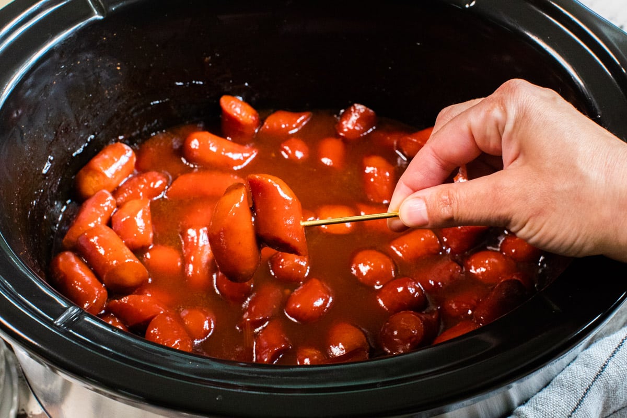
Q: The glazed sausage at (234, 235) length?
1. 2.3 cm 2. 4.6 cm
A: 2.
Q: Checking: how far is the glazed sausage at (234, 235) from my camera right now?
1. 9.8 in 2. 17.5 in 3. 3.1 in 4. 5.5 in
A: 2.
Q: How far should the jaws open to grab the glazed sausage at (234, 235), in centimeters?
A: 2.2 cm
